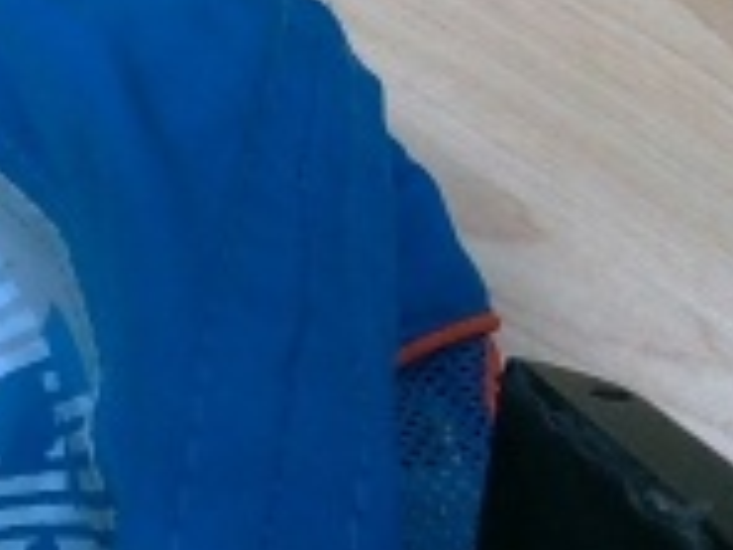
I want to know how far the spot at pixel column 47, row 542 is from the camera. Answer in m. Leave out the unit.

0.125

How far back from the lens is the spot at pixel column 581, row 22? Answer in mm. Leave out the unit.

210

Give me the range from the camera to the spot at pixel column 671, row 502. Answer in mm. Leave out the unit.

80

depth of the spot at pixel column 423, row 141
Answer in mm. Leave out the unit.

198

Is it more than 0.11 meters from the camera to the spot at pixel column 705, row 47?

yes

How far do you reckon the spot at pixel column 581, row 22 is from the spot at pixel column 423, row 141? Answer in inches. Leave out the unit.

1.4

